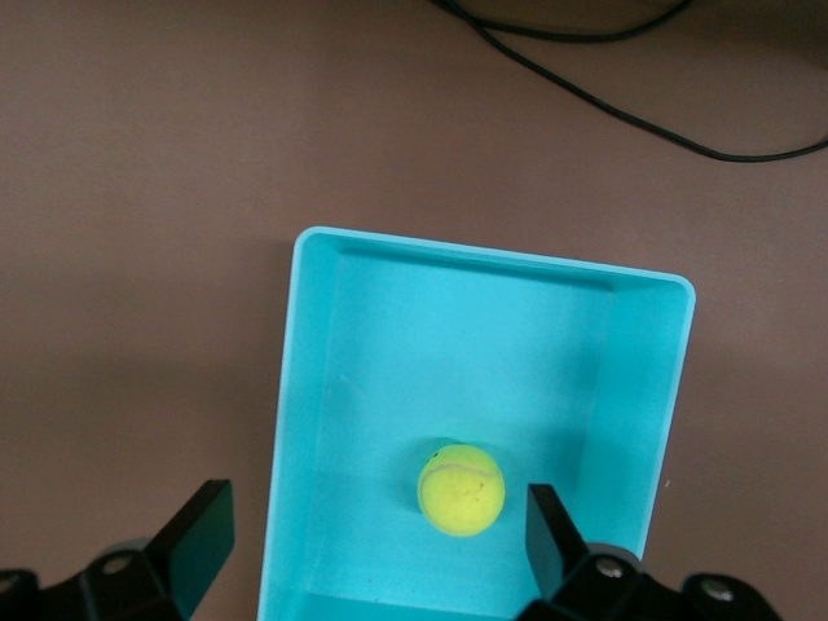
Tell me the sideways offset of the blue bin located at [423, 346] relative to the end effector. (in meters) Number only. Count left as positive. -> -0.018
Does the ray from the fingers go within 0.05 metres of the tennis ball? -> No.
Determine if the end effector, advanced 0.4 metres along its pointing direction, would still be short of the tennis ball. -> No.
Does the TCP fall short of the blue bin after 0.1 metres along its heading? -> Yes.
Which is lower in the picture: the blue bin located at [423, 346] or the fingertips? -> The fingertips.
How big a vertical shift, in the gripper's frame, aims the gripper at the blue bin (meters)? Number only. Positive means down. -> -0.006
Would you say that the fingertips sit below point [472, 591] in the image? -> No.
